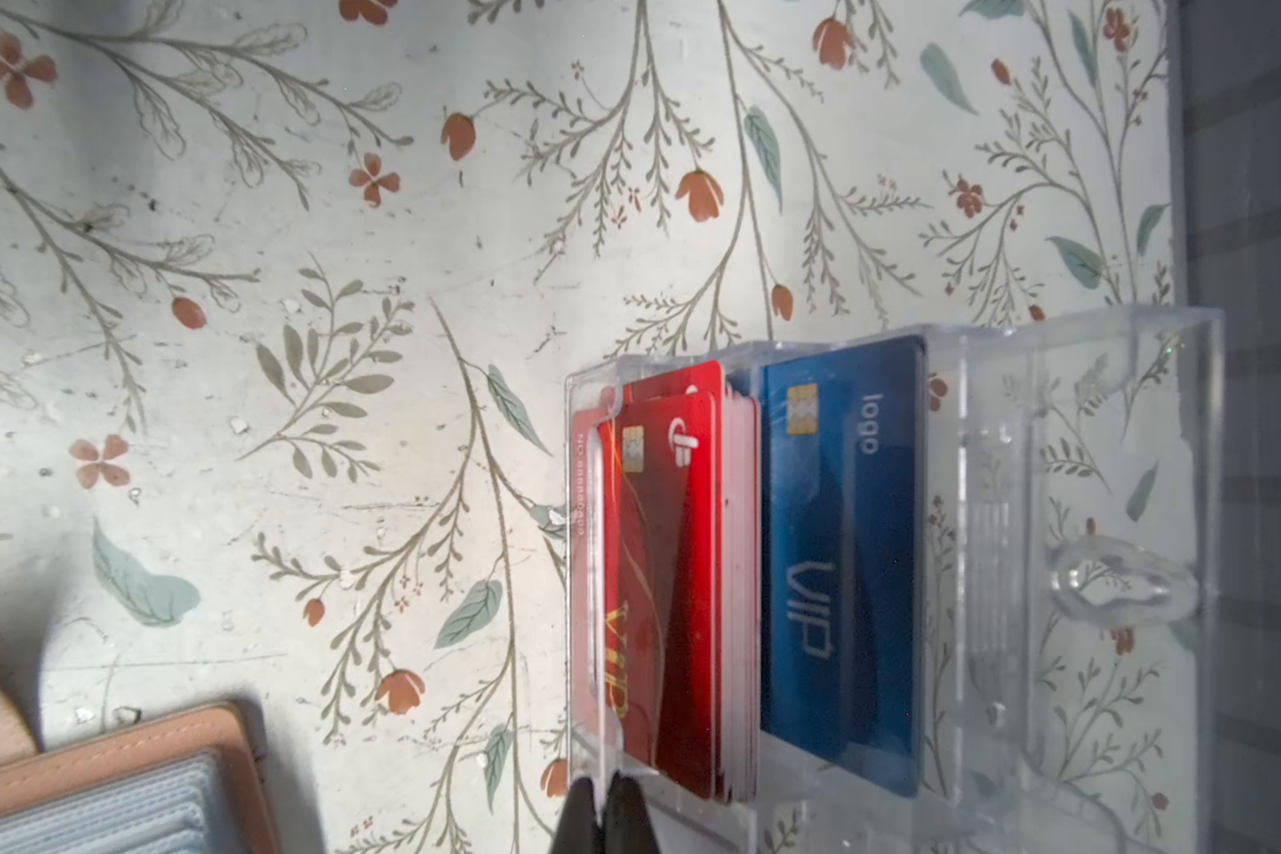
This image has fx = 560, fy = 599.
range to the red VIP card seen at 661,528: 13.2 cm
